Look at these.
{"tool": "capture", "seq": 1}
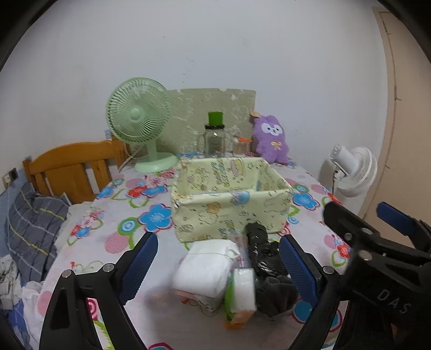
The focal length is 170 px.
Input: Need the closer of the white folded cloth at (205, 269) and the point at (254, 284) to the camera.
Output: point at (254, 284)
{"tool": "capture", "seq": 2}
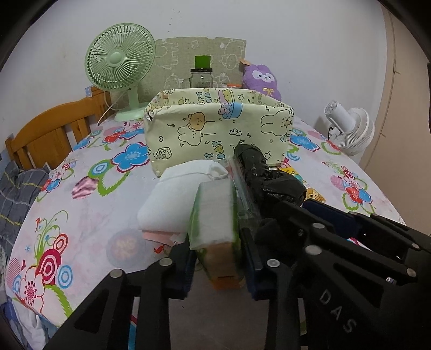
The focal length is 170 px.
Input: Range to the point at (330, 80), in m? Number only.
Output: 0.574
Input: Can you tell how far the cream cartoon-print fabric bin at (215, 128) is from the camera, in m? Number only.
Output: 0.193
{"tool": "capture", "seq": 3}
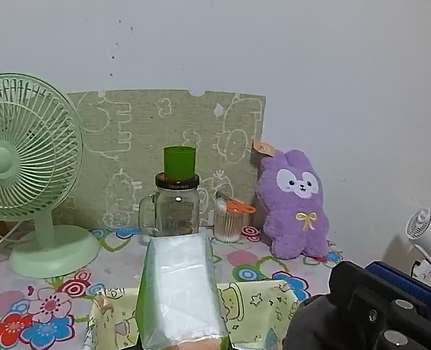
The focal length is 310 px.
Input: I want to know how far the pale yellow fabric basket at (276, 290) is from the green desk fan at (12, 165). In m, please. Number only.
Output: 0.346
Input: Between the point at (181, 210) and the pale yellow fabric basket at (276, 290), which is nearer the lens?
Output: pale yellow fabric basket at (276, 290)
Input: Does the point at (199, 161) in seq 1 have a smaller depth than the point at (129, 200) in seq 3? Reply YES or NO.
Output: YES
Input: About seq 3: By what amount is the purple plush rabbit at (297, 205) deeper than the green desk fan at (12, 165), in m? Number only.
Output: 0.220
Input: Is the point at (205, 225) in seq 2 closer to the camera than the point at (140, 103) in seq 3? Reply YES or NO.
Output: YES
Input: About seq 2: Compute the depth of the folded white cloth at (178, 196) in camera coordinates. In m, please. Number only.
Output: 0.138
